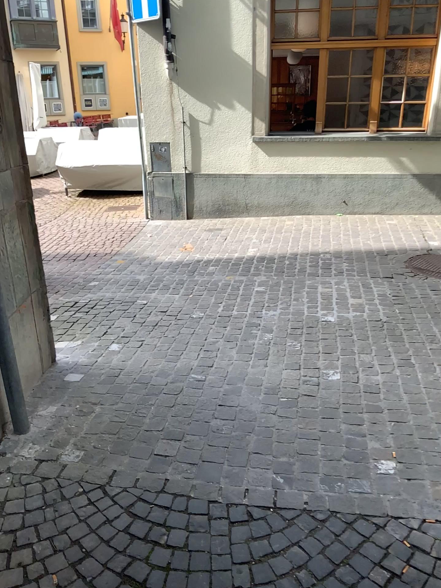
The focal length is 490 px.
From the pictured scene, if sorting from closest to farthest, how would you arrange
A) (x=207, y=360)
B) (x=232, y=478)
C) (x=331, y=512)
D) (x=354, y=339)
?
1. (x=331, y=512)
2. (x=232, y=478)
3. (x=207, y=360)
4. (x=354, y=339)

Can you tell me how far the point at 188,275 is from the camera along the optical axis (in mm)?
4912

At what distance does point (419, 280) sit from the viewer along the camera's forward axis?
15.0 feet

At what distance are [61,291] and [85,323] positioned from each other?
3.20 ft

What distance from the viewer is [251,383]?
9.67 ft

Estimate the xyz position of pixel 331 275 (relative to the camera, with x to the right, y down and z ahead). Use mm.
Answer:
(1080, -180, 4761)

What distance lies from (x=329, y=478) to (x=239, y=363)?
45.2 inches

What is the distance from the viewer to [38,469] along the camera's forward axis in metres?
2.20

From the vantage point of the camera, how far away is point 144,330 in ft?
12.1

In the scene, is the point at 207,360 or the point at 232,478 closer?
the point at 232,478

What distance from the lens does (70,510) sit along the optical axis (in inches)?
78.1

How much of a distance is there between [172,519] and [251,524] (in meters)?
0.31

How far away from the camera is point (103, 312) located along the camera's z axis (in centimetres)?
408

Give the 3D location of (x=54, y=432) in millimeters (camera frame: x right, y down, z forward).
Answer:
(-828, 691, 2460)

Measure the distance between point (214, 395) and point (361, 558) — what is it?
124cm

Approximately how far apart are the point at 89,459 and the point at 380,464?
133cm

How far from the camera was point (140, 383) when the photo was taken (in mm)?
2950

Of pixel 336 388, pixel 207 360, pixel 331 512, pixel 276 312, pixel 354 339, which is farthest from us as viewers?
pixel 276 312

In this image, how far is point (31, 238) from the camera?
301 cm

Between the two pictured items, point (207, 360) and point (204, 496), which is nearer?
point (204, 496)

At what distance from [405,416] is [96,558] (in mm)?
1638

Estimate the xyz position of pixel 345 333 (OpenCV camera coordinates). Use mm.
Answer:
(907, 284, 3562)

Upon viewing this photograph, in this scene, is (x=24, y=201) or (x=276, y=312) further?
(x=276, y=312)
